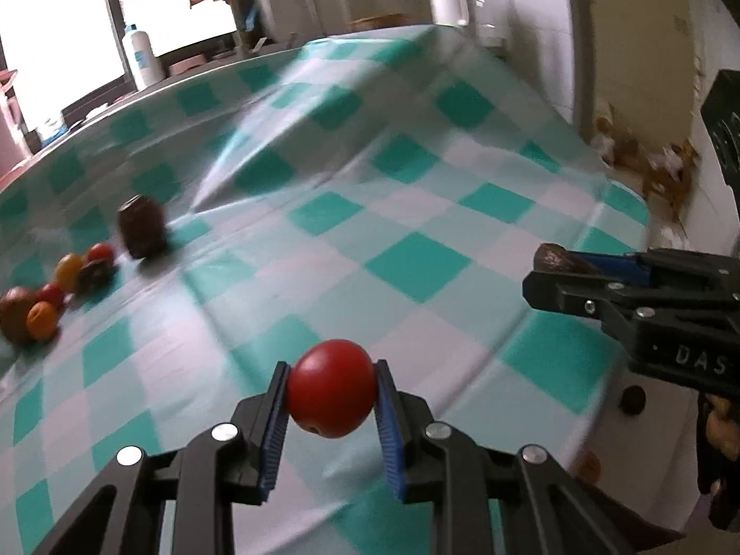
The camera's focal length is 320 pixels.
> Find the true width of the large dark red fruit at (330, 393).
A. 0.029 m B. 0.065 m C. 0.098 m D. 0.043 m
A.
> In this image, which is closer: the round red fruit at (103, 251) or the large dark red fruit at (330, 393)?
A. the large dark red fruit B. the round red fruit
A.
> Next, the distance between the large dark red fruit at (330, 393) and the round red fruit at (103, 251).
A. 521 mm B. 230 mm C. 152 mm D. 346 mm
D.
